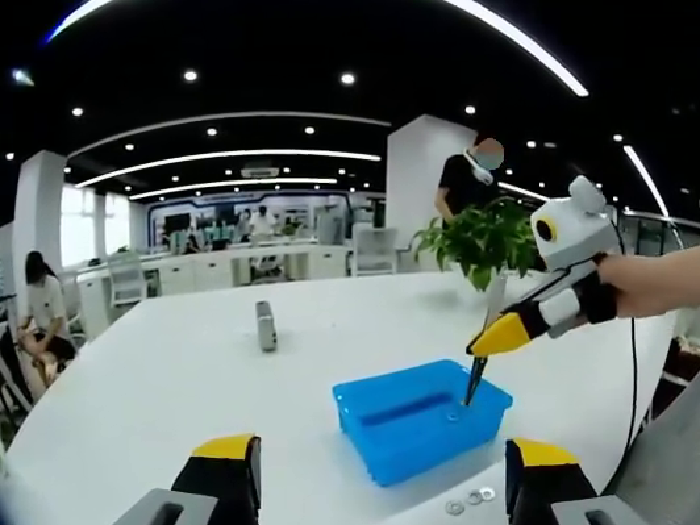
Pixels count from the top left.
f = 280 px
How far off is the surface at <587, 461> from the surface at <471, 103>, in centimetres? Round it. 374 centimetres
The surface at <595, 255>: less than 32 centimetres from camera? Yep
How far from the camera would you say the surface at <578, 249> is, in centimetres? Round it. 18 centimetres
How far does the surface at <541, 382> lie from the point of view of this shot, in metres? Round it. 0.33 metres
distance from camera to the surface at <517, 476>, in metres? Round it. 0.06 metres
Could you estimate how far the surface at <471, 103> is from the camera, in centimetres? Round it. 286 centimetres
